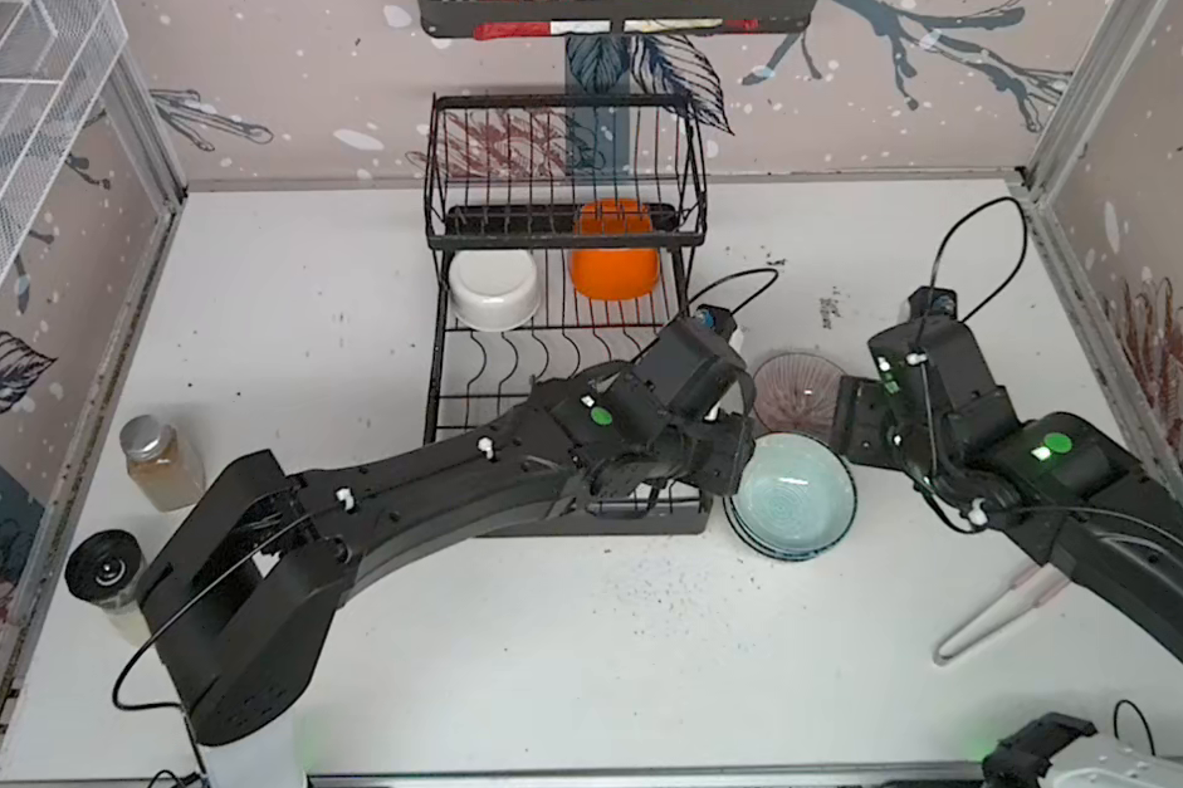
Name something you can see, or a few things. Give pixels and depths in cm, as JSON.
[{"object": "small jar with brown contents", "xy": [162, 464], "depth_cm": 87.8}]
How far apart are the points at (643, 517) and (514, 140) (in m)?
0.633
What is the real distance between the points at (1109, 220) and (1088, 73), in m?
0.184
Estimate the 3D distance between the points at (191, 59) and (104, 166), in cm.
17.0
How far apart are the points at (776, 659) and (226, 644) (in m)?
0.567
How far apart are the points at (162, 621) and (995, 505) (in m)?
0.474
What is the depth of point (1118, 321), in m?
1.119
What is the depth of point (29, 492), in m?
0.963
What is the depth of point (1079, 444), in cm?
55.3
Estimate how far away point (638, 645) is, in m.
0.851
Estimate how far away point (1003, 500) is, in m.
0.543
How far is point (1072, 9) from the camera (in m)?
1.072
